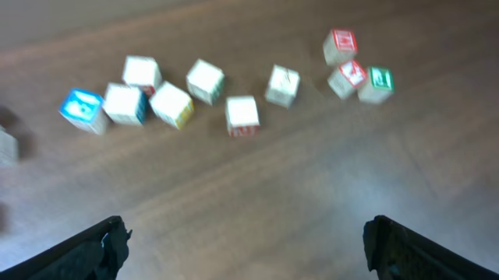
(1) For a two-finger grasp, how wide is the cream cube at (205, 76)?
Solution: 4.2 centimetres
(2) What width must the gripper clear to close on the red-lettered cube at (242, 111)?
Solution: 3.4 centimetres
